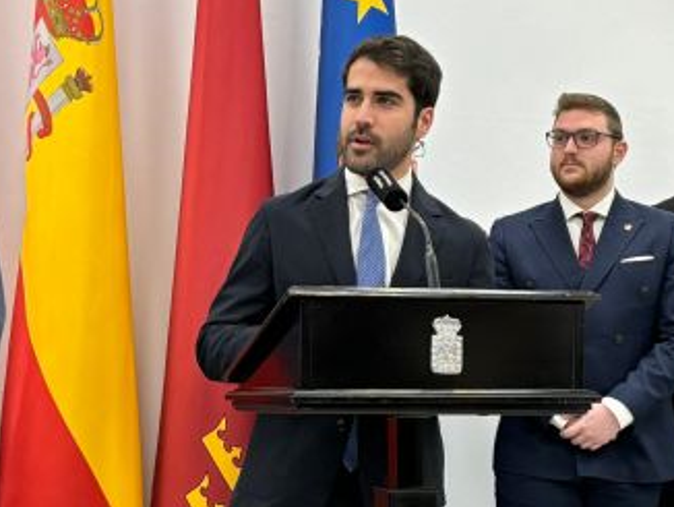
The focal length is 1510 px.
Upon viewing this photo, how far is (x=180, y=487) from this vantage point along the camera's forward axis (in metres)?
3.72

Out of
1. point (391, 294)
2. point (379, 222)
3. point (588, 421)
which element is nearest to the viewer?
point (391, 294)

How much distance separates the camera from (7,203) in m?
3.91

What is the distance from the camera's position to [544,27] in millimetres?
4560

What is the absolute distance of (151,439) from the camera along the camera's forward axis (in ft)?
13.1

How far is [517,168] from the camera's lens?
449cm

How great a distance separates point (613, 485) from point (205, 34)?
1.51m

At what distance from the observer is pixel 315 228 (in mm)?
2625

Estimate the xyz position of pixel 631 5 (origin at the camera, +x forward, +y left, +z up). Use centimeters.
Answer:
(467, -91, 76)

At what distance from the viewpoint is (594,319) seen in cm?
358

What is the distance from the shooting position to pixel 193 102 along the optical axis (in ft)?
12.6

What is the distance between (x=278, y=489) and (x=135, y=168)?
1.71 meters

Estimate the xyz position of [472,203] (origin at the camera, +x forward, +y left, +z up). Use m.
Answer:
(4.44, -0.40, 0.15)

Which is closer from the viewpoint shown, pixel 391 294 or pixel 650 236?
pixel 391 294

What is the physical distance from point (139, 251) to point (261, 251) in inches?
55.4

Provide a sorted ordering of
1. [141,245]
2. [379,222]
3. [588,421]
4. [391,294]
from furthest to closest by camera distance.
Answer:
[141,245] > [588,421] > [379,222] > [391,294]

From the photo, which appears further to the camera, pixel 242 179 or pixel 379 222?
pixel 242 179

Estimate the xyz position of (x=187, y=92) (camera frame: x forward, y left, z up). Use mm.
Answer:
(4101, 406, 437)

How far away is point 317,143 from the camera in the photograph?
3932 mm

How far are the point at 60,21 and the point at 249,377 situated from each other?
1.77 m

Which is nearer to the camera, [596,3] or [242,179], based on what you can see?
[242,179]

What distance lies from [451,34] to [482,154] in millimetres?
362

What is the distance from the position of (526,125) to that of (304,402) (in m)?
2.84
